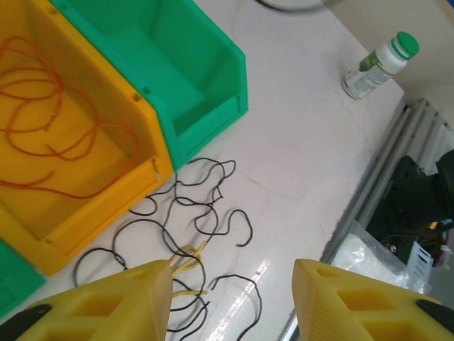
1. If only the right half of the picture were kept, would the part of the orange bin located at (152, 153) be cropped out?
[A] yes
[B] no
[A]
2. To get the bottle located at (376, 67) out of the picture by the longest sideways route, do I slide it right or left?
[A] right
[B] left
[B]
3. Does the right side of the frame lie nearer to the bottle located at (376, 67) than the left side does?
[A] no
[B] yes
[B]
